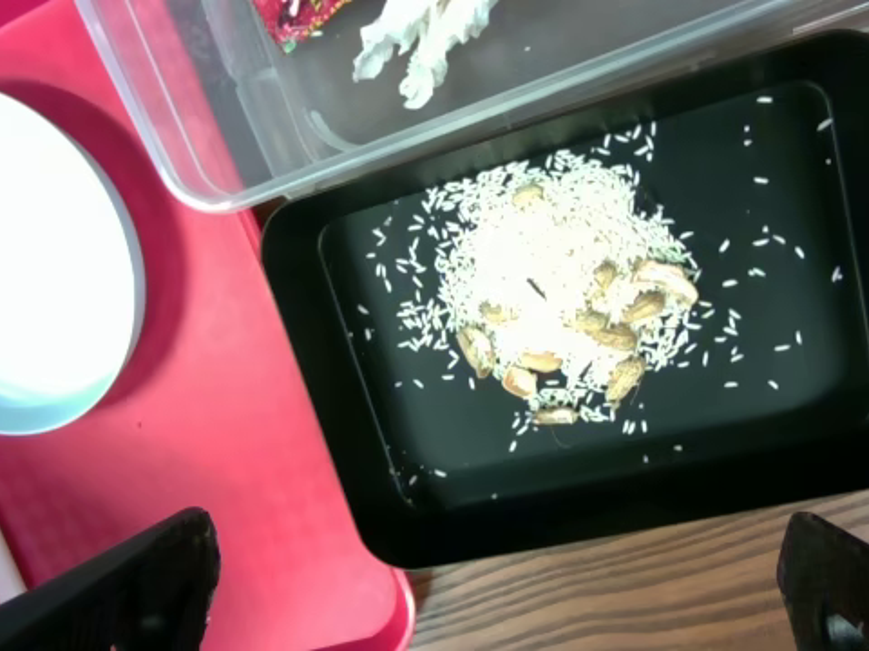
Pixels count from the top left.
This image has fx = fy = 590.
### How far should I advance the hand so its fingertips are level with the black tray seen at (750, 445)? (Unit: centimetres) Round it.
17

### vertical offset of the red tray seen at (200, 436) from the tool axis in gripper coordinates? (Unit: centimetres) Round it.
12 down

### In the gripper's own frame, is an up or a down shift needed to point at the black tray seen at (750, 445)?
down

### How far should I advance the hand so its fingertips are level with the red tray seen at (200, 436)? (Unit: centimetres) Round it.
20

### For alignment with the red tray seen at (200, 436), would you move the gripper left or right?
left

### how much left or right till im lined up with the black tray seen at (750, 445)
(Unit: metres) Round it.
0.12 to the right

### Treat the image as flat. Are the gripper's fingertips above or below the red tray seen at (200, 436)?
below

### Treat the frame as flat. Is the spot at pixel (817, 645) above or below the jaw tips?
below

